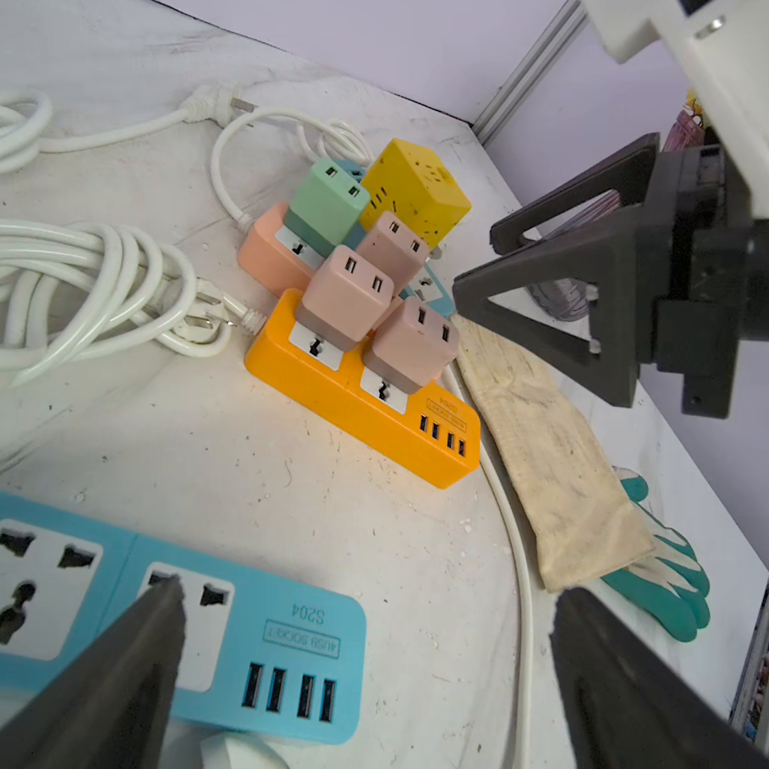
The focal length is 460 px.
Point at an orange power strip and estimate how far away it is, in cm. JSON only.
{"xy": [425, 430], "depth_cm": 29.0}
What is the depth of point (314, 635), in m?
0.190
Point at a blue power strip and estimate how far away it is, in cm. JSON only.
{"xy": [23, 576], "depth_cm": 15.0}
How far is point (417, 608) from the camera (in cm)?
25.7
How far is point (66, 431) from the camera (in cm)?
20.6
